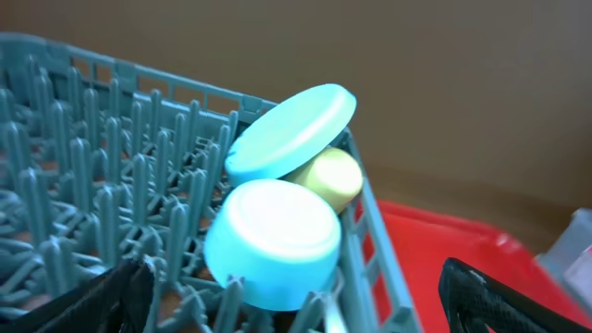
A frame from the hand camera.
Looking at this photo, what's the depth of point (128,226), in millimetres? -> 286 millimetres
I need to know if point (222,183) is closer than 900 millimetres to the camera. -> Yes
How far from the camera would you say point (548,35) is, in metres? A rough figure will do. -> 0.49 metres
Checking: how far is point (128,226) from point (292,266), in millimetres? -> 183 millimetres
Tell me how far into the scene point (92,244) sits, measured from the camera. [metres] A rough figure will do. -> 0.26 metres
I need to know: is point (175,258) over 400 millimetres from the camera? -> No
